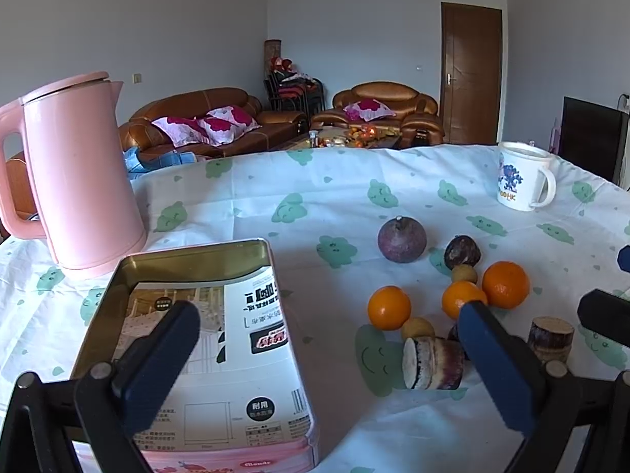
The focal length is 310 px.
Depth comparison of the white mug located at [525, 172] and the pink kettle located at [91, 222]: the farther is the white mug.
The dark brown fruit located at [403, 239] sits 30.8 cm from the camera.
